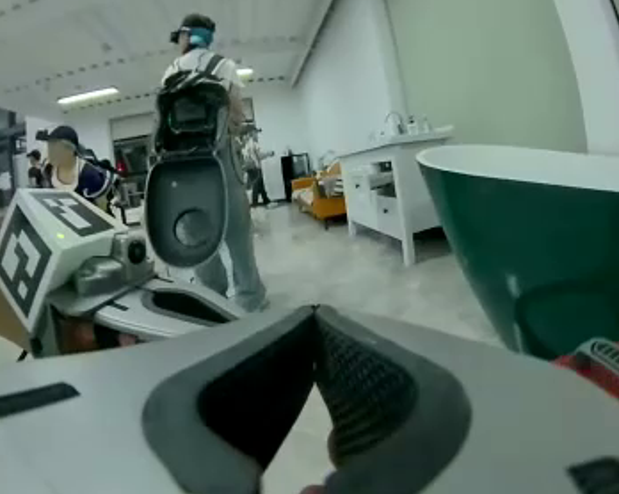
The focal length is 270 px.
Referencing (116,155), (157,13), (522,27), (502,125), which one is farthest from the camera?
(116,155)

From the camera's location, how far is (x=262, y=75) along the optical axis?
13.444 ft

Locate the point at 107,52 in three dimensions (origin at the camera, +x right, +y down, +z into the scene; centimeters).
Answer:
(-295.3, -253.8, 265.3)

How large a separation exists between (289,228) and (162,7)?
302.7cm

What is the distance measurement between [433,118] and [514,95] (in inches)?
29.46

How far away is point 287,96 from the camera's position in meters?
4.368

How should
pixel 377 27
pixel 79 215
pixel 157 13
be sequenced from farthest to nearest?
pixel 157 13, pixel 377 27, pixel 79 215

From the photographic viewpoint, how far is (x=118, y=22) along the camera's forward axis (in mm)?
2104

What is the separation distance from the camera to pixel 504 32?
931 mm

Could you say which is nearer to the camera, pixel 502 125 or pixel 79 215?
pixel 79 215

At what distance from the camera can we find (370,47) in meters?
2.005

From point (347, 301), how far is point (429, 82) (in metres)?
1.673

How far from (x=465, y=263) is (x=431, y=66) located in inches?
63.61

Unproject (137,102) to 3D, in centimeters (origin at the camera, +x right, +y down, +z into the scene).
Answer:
(-318.0, -243.9, 394.6)

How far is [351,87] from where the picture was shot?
2643 mm

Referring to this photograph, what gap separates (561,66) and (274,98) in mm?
4433

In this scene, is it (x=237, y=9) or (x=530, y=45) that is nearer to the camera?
(x=530, y=45)

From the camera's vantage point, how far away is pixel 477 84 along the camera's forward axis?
1.255 meters

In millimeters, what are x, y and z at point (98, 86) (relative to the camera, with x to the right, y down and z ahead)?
(-3561, -2408, 3275)

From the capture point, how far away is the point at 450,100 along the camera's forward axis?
1.520m

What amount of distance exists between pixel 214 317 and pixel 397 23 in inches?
102.16

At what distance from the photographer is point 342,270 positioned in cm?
170.5

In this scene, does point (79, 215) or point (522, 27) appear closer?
point (79, 215)
